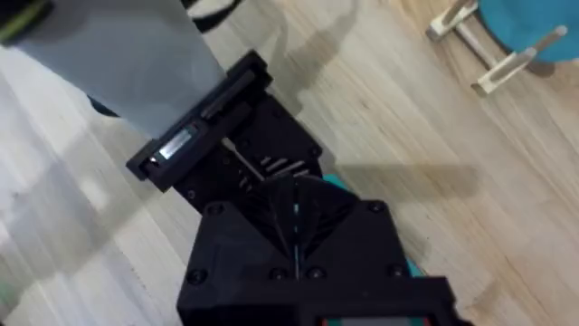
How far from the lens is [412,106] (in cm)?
31.9

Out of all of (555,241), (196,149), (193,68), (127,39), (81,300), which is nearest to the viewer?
(127,39)

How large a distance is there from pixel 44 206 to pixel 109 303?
124 millimetres

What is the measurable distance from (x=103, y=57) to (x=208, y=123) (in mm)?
72

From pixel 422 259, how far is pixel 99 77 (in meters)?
0.29

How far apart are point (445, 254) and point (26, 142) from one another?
44.5 centimetres

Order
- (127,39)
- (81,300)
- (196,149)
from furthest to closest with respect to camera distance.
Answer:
1. (81,300)
2. (196,149)
3. (127,39)

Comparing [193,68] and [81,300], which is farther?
[81,300]

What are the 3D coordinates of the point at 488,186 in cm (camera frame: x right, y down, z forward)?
(18.0, 2.7, 30.7)

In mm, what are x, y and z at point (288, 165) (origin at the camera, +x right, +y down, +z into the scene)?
(-4, 5, 220)

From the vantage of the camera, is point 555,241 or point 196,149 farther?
point 555,241

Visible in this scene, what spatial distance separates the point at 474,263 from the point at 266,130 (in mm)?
234

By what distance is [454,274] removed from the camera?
0.996 ft

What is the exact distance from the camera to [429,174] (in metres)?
0.31

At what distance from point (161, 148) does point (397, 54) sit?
0.24 metres

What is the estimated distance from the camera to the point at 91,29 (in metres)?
0.12

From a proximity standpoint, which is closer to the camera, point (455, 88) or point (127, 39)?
point (127, 39)

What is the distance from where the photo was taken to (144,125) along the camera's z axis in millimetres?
176

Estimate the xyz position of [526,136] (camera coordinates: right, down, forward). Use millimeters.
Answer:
(216, -20, 306)

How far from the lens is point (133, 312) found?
331 mm

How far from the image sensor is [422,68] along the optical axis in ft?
1.05

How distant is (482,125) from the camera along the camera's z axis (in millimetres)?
311

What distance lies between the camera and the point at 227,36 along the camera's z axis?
0.34 m
